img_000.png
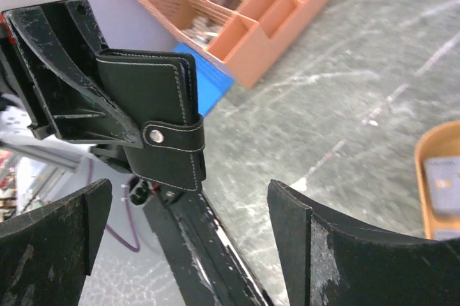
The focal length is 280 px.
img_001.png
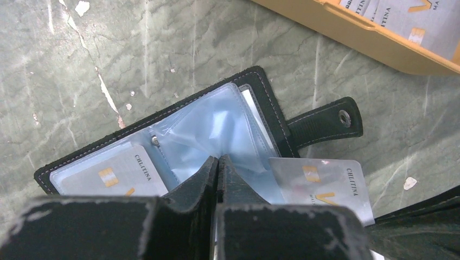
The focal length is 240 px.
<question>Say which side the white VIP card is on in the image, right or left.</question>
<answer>right</answer>
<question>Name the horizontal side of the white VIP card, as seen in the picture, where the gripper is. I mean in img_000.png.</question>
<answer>left</answer>
